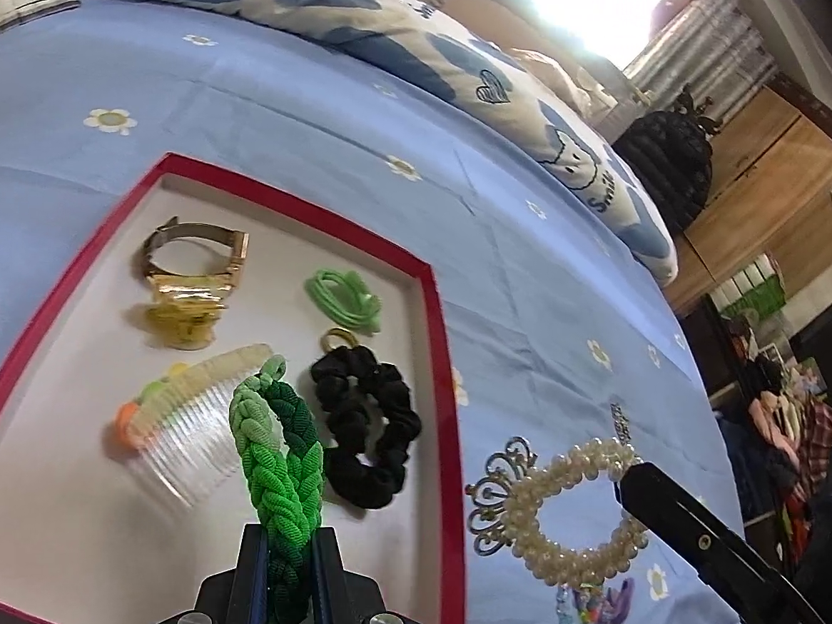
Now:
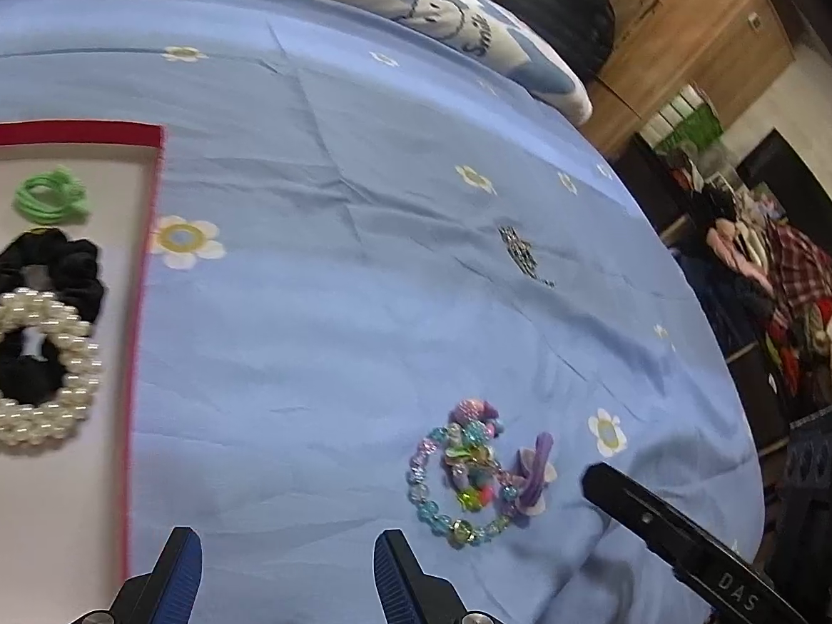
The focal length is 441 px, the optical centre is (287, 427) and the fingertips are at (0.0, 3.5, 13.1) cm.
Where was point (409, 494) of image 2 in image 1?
[557, 608]
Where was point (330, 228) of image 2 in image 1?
[521, 392]
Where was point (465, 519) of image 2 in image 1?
out of view
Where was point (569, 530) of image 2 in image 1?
out of view
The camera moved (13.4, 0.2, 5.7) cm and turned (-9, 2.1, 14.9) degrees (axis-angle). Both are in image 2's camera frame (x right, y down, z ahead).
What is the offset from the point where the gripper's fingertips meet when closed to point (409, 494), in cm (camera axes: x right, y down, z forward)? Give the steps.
In image 1: (557, 608)
Lens distortion: too large to triangulate
Depth ≈ 19.7 cm
Right of the camera ≈ 5.7 cm
Down from the camera ≈ 3.1 cm
From the fingertips = (right, down, depth) - fingertips = (5.7, 3.1, 19.7) - (0.0, 3.5, 13.1) = (5.7, -0.4, 6.6) cm
Is that point where the fingertips would close? no
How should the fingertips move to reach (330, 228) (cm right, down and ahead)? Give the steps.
In image 1: (521, 392)
Lens distortion: too large to triangulate
Depth ≈ 26.4 cm
Right of the camera ≈ 2.8 cm
Down from the camera ≈ -12.9 cm
From the fingertips = (right, down, depth) - fingertips = (2.8, -12.9, 26.4) - (0.0, 3.5, 13.1) = (2.8, -16.4, 13.3) cm
Is that point where the fingertips would close? no
